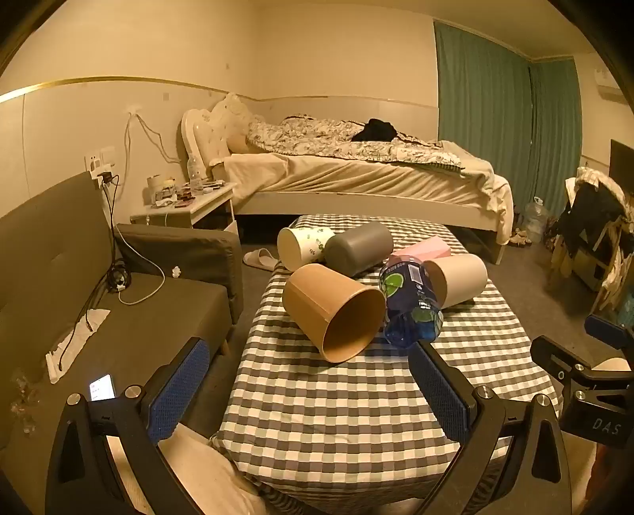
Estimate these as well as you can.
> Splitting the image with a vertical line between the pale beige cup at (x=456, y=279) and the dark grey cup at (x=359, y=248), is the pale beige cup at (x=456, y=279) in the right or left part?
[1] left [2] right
2
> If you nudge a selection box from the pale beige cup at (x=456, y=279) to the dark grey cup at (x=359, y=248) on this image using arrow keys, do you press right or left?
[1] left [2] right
1
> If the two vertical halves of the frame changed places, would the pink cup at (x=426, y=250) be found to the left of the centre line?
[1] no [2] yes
2
